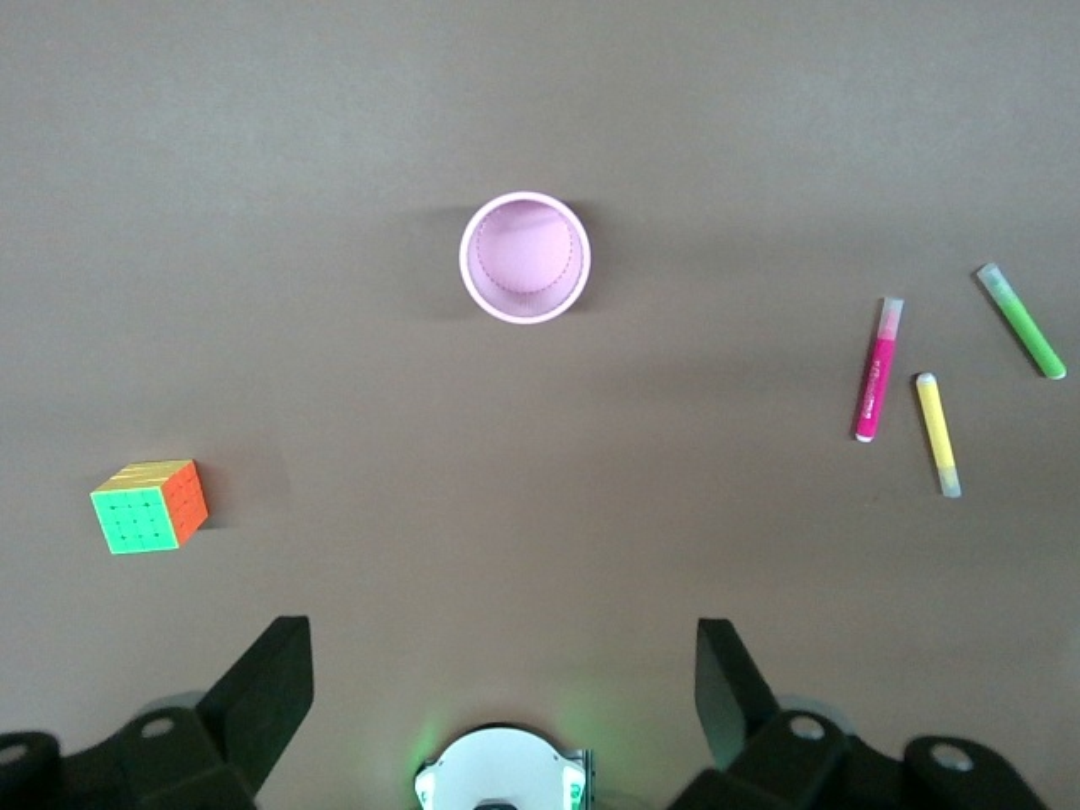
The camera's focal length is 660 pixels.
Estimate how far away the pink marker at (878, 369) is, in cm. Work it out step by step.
Actual size ≈ 12.9 cm
Edge pixels: (863, 441), (894, 300)
Size in pixels = √((894 − 863)² + (441 − 300)²) = 144 px
Depth = focal length × actual size / size in pixels = 660 × 12.9 / 144 = 59.1 cm
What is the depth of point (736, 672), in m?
0.125
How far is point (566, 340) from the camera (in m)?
0.568
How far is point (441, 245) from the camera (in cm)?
53.8
